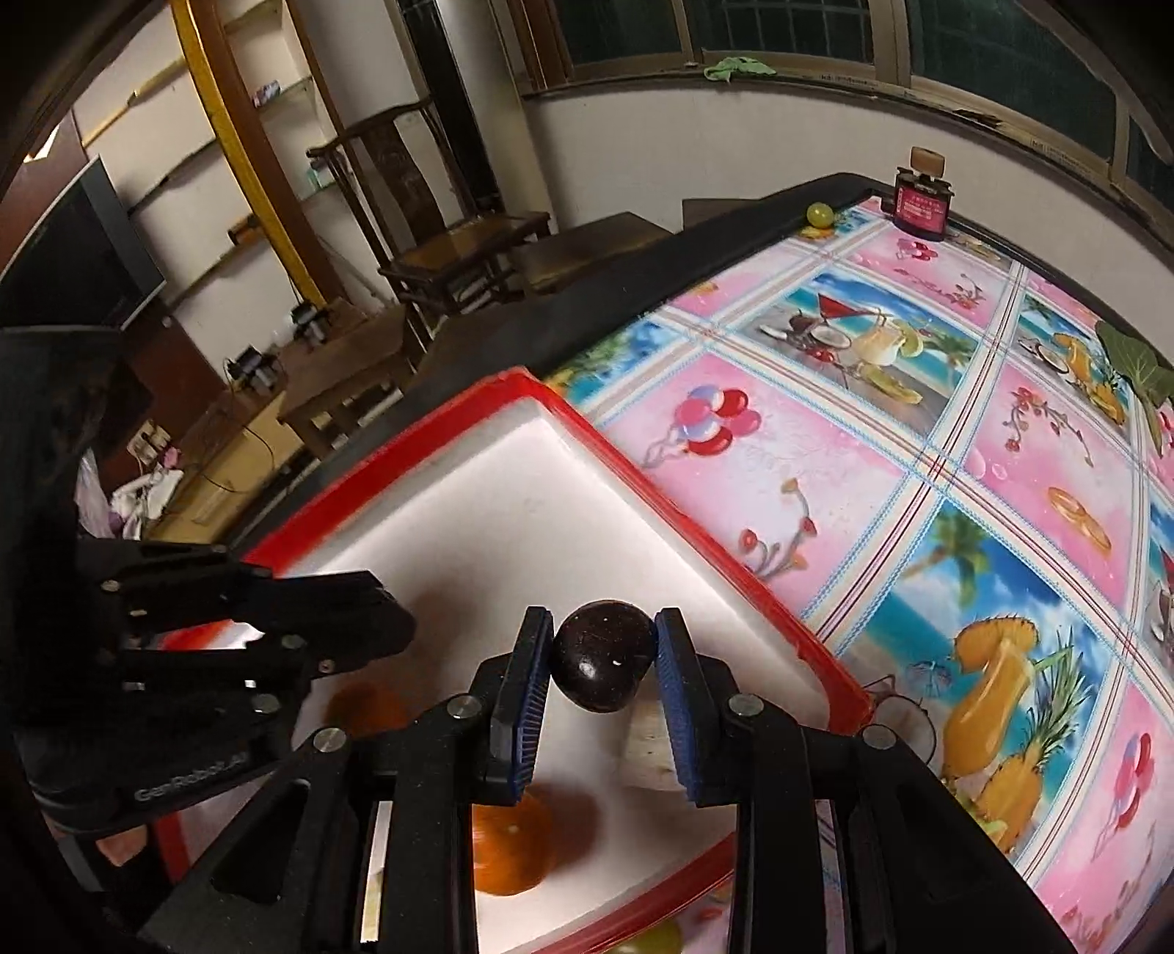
<question>If I poke the right side of the dark fruit at (605, 647), as seen in the image, does it move closer to the green fruit at (821, 213)?</question>
<answer>No</answer>
<question>Listing them right to left as the camera sees them, which should I name first, the dark fruit at (605, 647) or the green fruit at (821, 213)?</question>
<answer>The green fruit</answer>
